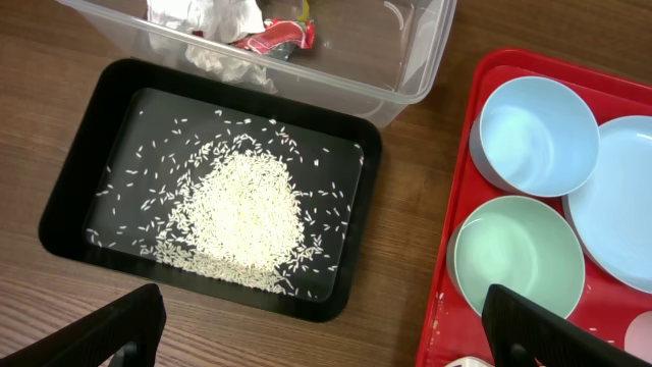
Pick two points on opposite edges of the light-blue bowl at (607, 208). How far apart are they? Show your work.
Physical size ≈ 16.1 cm
Edges: (607, 122), (607, 271)
Size in pixels = 271 - 122 = 149 px
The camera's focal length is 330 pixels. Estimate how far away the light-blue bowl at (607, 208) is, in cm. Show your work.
Distance = focal length × physical size / size in pixels = 330 × 16.1 / 149 = 35.7 cm
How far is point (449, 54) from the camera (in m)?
0.38
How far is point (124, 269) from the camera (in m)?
0.31
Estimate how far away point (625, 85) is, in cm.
37.1
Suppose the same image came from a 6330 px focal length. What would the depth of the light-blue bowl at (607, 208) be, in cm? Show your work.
Distance = focal length × physical size / size in pixels = 6330 × 16.1 / 149 = 684.0 cm
